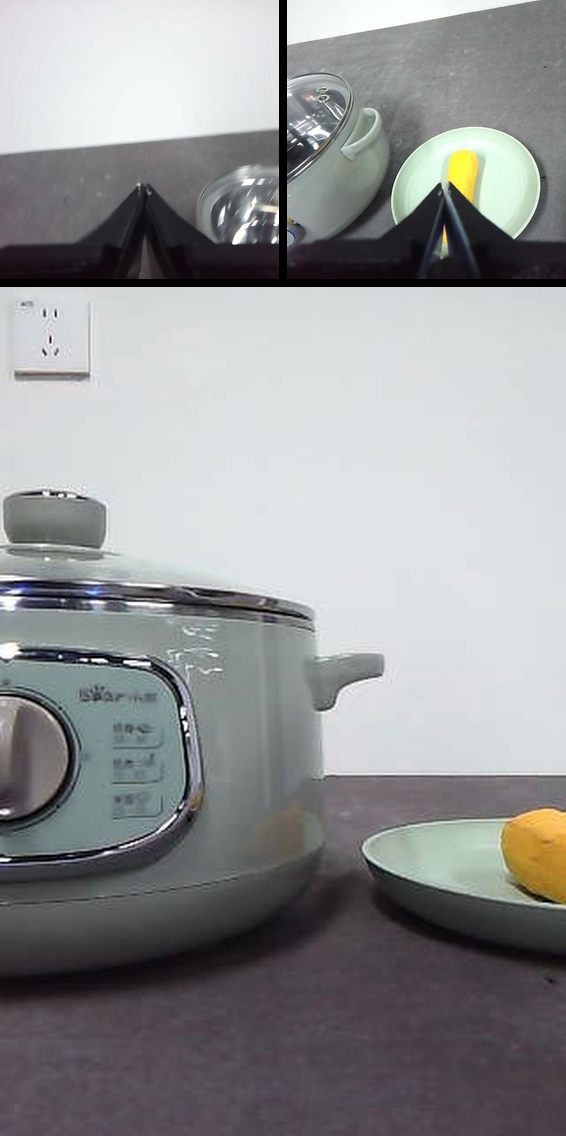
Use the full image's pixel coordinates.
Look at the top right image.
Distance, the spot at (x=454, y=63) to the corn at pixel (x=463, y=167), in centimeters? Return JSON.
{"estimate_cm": 32.3}
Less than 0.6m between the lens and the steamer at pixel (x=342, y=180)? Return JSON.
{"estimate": true}
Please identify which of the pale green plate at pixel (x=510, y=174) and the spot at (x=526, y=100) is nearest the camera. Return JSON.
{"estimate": "pale green plate at pixel (x=510, y=174)"}
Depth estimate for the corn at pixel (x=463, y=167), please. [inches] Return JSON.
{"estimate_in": 13.5}
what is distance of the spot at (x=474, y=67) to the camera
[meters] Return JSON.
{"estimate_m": 0.553}
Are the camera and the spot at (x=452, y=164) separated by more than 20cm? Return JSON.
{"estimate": true}
